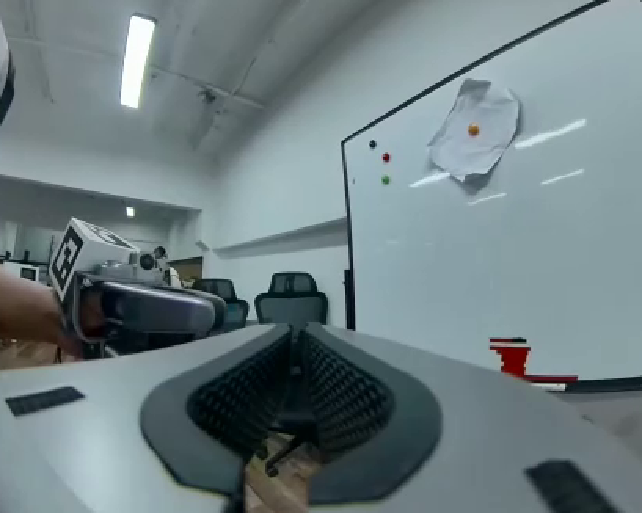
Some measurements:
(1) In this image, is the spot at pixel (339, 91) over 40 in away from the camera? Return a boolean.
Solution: true
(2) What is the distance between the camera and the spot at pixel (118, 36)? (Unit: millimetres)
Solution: It's about 1161 mm away.
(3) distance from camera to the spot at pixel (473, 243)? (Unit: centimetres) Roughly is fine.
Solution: It's roughly 60 cm from the lens.
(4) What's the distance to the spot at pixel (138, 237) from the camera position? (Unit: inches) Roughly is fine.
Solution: 141 in or so.
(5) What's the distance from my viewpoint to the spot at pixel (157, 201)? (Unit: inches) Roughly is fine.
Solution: The camera is 123 in from the spot at pixel (157, 201).
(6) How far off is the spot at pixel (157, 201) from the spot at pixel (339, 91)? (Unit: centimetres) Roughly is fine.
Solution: I get 316 cm.
